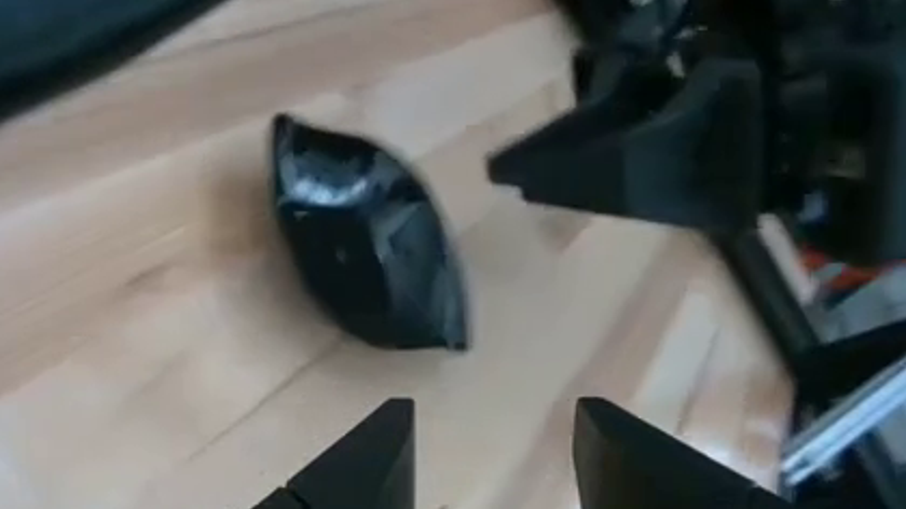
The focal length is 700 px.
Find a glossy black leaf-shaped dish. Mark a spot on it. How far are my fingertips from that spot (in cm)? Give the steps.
Where the fingertips would meet: at (500, 436), depth ~ 11.0 cm
Glossy black leaf-shaped dish: at (361, 227), depth ~ 23.6 cm
Ahead = object depth - fingertip depth = 23.6 - 11.0 = 12.6 cm
Right of the fingertips ~ -3.5 cm
Down from the fingertips ~ -4.8 cm
Total distance = sqrt(ahead**2 + right**2 + down**2) = sqrt(12.6**2 + (-3.5)**2 + (-4.8)**2) = 13.9 cm
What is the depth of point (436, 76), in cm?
38.3
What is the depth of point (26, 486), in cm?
18.0
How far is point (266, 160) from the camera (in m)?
0.277
